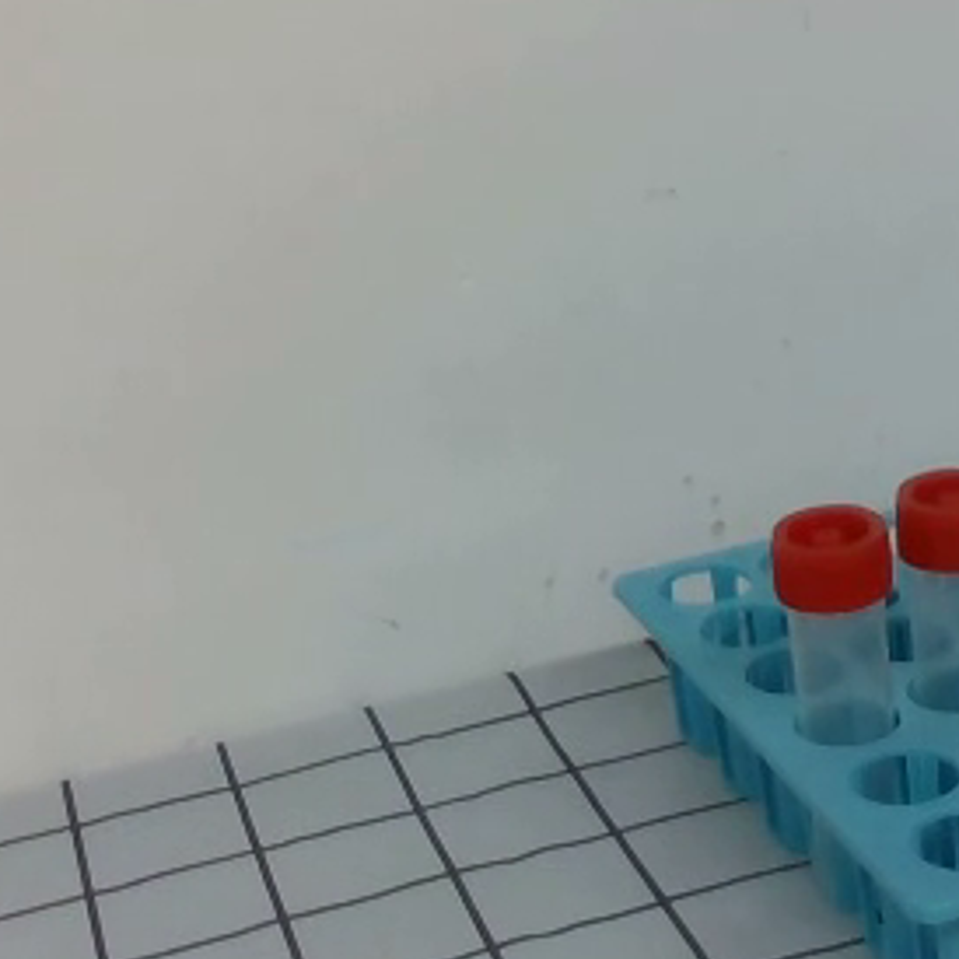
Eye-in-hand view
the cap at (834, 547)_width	1 inch
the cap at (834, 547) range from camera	20 inches
